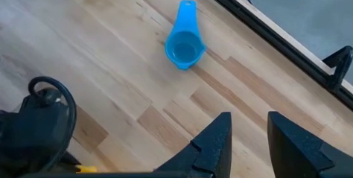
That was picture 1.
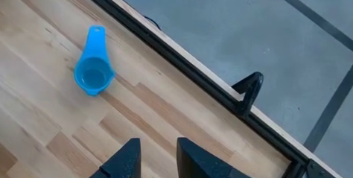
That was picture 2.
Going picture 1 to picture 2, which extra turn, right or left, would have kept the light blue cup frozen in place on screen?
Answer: left
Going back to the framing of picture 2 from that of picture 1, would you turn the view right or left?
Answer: right
